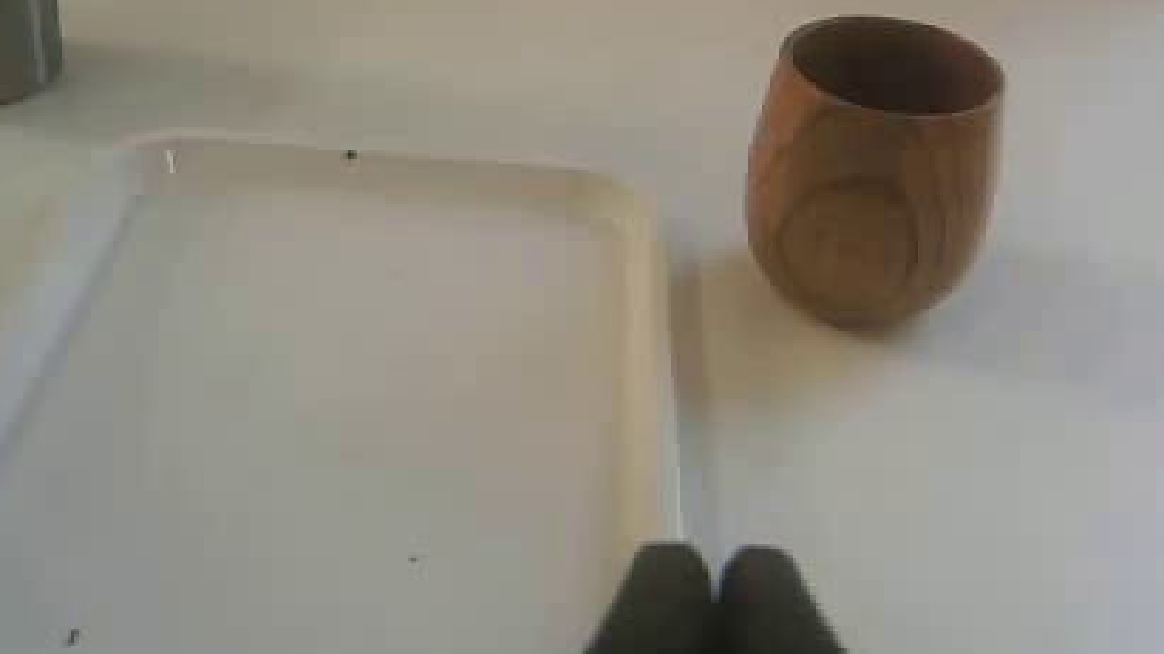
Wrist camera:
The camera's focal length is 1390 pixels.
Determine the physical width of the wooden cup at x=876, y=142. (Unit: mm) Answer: Just about 72mm.
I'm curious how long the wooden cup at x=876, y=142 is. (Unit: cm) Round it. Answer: I'd guess 10cm.
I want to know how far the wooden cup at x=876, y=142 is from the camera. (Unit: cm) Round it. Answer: 39cm, roughly.
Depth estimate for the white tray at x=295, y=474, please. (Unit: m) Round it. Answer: The depth is 0.36m.
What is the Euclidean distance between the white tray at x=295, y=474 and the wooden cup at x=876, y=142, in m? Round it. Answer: roughly 0.18m
